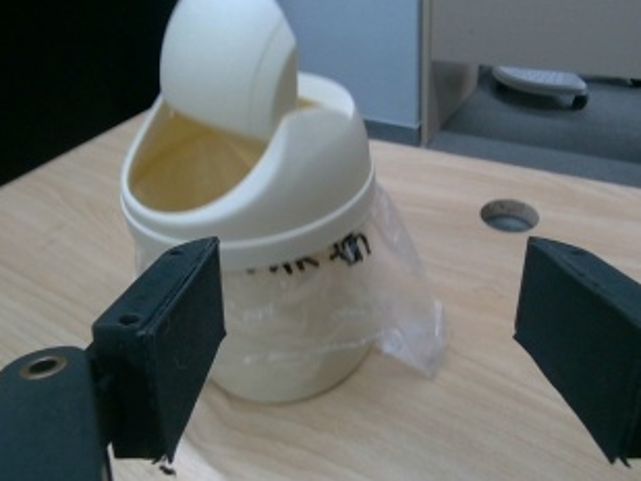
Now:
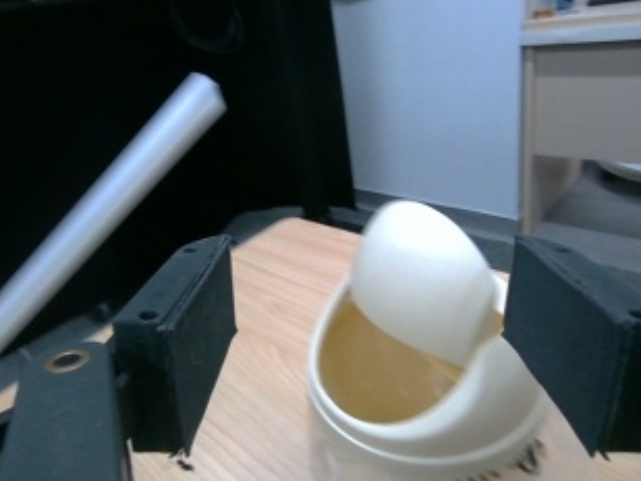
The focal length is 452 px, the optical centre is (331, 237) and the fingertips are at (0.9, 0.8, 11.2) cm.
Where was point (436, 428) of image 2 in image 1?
[237, 205]
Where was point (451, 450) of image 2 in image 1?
[258, 232]
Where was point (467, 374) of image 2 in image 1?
[270, 146]
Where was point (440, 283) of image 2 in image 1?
[233, 39]
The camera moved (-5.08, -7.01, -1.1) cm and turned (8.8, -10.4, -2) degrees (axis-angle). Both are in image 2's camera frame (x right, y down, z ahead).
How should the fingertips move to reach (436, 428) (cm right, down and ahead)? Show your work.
In image 1: (237, 205)
Lens distortion: small
Corrected for the turn = (237, 205) rotated by (-8.8, 10.4, 2) degrees = (320, 273)
Shift in y = 273 - 428 = -155 px
Pixels from centre = 273 - 237 = 36 px
Depth = (focal length · move down - pixels from centre · move ahead) / shift = (452 · (-7.01) - 36 · (-1.1)) / (-155) = (-3168.52 - (-39.6)) / (-155) = -3128.92 / (-155) = 20.2 cm
Right of the camera = (x - centre x) · depth / focal length = (436 - 331) · 20.2 / 452 = 4.7 cm
Down from the camera = (y - centre y) · depth / focal length = (428 - 237) · 20.2 / 452 = 8.5 cm
Offset = (right, down, depth) - fingertips = (4.7, 8.5, 20.2) - (0.9, 0.8, 11.2) = (3.8, 7.7, 9.0) cm
Would closing now pinch that exact spot? no
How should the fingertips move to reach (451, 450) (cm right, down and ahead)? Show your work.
In image 1: (258, 232)
Lens distortion: small
Corrected for the turn = (258, 232) rotated by (-8.8, 10.4, 2) degrees = (340, 301)
Shift in y = 301 - 450 = -149 px
Pixels from centre = 301 - 237 = 64 px
Depth = (focal length · move down - pixels from centre · move ahead) / shift = (452 · (-7.01) - 64 · (-1.1)) / (-149) = (-3168.52 - (-70.4)) / (-149) = -3098.12 / (-149) = 20.8 cm
Right of the camera = (x - centre x) · depth / focal length = (451 - 331) · 20.8 / 452 = 5.5 cm
Down from the camera = (y - centre y) · depth / focal length = (450 - 237) · 20.8 / 452 = 9.8 cm
Offset = (right, down, depth) - fingertips = (5.5, 9.8, 20.8) - (0.9, 0.8, 11.2) = (4.6, 9.0, 9.6) cm
Would closing now pinch that exact spot? no
